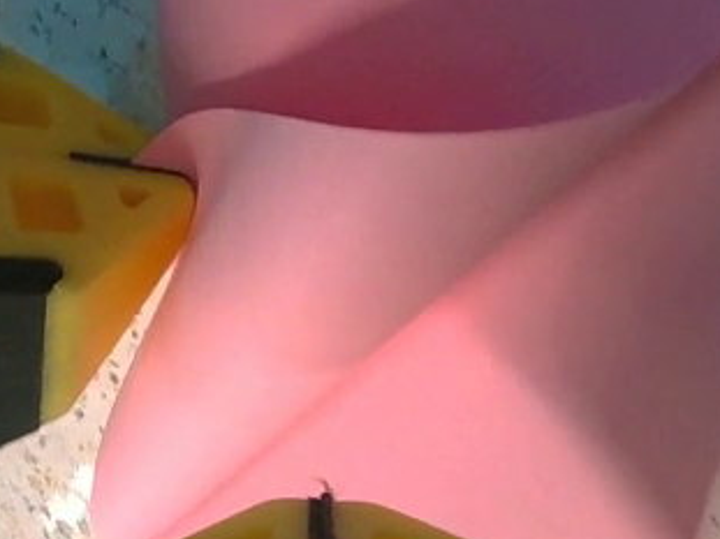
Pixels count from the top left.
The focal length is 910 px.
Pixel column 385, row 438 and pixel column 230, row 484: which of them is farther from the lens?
pixel column 230, row 484
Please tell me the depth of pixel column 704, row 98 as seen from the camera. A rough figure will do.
10 cm or so.
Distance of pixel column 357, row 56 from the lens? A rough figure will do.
That's 12 cm.
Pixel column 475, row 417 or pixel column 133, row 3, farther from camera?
I'd go with pixel column 133, row 3.
